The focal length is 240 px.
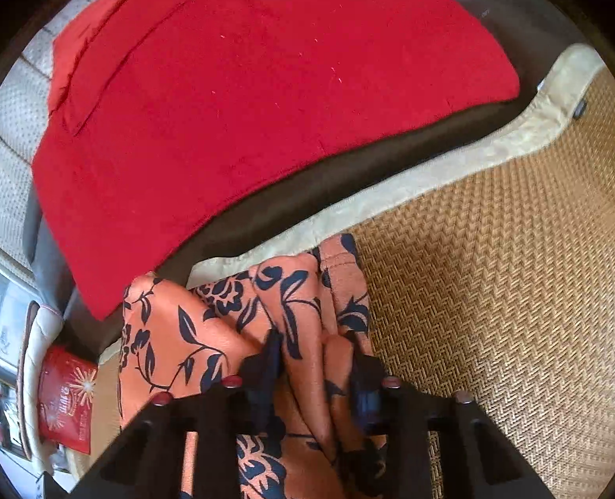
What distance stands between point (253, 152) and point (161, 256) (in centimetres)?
21.1

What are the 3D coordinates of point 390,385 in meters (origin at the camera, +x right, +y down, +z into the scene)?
(0.030, 0.049, 0.074)

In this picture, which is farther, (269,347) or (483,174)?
(483,174)

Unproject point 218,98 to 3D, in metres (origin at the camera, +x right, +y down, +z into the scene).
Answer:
(-0.096, -0.166, 0.214)

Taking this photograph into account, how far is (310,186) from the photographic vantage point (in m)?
0.257

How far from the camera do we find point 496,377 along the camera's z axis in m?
0.100

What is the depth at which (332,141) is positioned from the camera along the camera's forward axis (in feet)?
0.766

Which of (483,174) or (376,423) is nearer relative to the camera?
(376,423)

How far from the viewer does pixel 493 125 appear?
0.643 feet

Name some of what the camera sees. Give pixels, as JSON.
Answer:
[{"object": "red packet", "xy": [65, 407]}]

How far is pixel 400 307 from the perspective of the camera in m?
0.161

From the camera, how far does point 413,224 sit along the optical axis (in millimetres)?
190

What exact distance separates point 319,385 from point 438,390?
85mm

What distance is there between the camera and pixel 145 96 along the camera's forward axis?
0.630ft

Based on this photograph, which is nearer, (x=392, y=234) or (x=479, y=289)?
(x=479, y=289)

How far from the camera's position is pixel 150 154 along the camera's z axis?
242 mm

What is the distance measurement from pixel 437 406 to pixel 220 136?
0.289 meters

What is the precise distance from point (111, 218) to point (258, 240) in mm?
251
